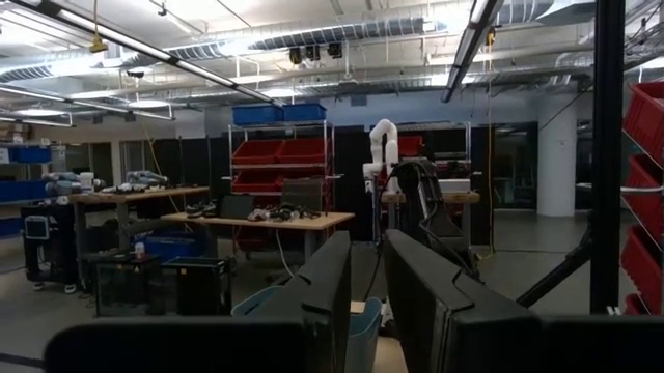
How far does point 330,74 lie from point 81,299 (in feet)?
12.564

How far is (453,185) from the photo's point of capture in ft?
8.635

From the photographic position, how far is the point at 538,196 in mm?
4857

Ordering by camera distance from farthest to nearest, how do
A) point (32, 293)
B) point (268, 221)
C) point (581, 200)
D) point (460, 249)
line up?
1. point (581, 200)
2. point (32, 293)
3. point (268, 221)
4. point (460, 249)

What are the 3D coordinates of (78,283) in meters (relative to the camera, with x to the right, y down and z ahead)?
(-2.483, 0.913, 3.222)

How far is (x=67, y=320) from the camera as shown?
2618 millimetres

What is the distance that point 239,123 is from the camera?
3.661 metres

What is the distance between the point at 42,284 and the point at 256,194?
7.722ft

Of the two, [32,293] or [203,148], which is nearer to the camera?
[32,293]

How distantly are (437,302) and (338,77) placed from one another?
4.893 metres

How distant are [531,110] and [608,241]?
4.942 metres

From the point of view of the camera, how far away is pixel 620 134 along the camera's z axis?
0.623m

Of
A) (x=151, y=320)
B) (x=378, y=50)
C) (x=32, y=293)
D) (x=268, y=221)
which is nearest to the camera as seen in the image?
(x=151, y=320)

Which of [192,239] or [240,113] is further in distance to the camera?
[240,113]

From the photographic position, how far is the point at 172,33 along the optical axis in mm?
3933

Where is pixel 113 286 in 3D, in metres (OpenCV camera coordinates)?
(-1.738, 0.766, 2.620)

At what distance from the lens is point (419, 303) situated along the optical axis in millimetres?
74

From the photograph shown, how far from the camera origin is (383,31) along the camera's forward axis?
351.2 centimetres

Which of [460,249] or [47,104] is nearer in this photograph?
[460,249]

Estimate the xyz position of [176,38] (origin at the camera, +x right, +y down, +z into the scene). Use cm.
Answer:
(-189.1, -181.4, 400.4)

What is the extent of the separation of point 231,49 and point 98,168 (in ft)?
10.185

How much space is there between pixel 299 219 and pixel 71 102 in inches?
177.72

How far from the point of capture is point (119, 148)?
5188 mm
